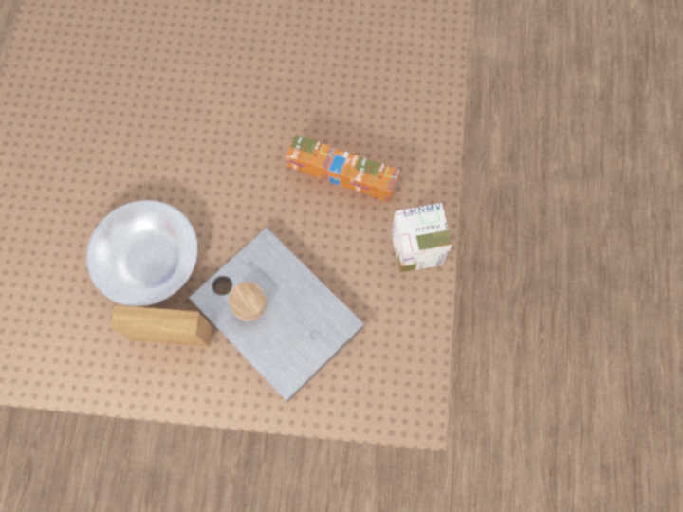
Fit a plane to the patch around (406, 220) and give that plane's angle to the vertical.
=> 90 deg
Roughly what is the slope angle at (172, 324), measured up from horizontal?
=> 0 deg
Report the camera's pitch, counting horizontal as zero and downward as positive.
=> 73 deg
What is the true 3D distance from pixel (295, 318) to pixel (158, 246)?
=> 232 millimeters
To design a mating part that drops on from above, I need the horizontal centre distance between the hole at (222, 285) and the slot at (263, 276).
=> 59 millimeters
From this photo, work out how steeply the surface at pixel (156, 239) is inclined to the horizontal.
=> 1 deg
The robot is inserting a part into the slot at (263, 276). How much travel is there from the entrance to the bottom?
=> 3 millimeters
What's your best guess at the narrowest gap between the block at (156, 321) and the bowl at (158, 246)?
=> 12 millimeters
